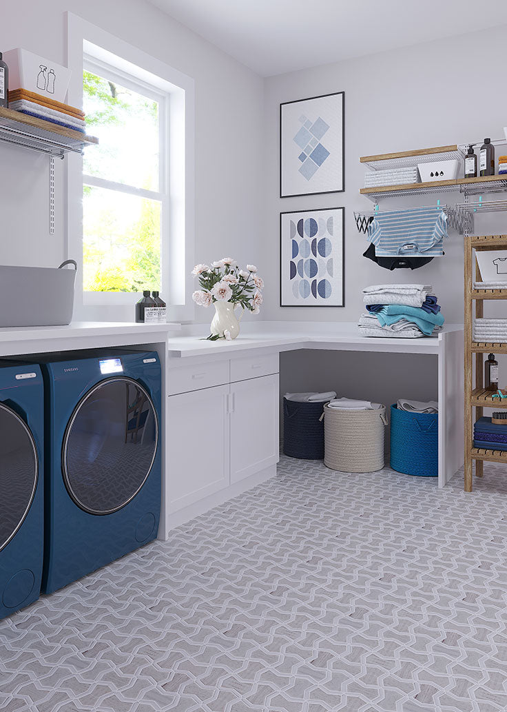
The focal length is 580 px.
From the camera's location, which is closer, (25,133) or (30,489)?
(30,489)

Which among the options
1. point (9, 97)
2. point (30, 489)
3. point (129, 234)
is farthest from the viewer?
point (129, 234)

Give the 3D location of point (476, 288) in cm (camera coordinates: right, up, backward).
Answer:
(118, 36, -305)

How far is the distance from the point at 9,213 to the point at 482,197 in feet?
8.72

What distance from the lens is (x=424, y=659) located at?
5.16 ft

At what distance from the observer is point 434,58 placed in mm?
3582

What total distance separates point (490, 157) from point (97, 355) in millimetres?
2477

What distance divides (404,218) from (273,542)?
208 centimetres

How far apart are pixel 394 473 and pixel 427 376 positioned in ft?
2.34

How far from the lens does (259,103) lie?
4168 millimetres

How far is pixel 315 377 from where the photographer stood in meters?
4.15

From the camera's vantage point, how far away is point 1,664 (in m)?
1.55

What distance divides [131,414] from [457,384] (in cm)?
210

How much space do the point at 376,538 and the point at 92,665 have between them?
1286 mm

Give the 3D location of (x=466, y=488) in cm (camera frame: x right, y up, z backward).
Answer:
(112, -70, -303)

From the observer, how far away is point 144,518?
7.51 ft

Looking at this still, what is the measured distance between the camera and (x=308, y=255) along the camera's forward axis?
407 centimetres

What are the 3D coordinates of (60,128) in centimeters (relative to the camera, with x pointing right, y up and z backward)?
(-76, 90, -229)

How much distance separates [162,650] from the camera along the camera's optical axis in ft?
5.30

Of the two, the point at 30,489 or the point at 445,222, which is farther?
the point at 445,222

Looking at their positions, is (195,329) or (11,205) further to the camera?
(195,329)

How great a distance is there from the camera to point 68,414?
190cm

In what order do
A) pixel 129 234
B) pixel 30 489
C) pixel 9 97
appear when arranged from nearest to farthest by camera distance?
pixel 30 489 < pixel 9 97 < pixel 129 234
